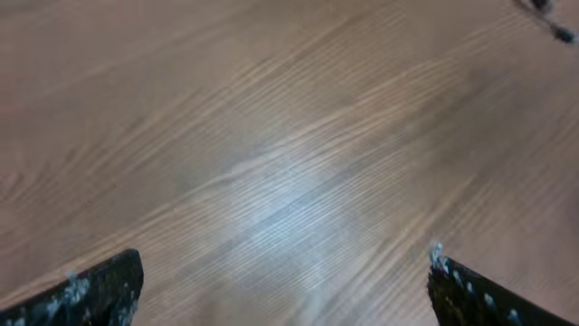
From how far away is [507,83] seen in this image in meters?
0.41

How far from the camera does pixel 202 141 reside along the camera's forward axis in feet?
1.17

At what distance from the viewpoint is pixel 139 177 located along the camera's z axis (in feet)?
1.11

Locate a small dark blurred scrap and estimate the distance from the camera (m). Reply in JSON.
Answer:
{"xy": [564, 35], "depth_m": 0.447}

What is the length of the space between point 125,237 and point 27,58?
0.29m

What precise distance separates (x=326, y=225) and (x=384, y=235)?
2.58 inches

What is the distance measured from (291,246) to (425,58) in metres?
0.33

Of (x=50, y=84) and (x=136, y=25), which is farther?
(x=136, y=25)

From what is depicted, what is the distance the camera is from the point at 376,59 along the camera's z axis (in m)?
0.42

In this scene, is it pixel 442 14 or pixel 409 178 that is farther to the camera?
pixel 442 14

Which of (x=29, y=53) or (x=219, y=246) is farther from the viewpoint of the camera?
(x=29, y=53)

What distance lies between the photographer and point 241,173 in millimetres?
345

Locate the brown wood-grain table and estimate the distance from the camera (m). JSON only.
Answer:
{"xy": [270, 136], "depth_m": 0.364}

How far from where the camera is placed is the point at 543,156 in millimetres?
373

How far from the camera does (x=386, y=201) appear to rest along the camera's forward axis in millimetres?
341

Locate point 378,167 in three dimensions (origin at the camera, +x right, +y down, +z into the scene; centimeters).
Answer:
(10.6, 0.5, 35.6)

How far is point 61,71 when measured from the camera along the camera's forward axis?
1.265ft

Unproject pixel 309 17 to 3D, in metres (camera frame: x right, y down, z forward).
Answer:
(0.029, -0.218, 0.439)

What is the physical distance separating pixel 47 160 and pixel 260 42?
304 mm
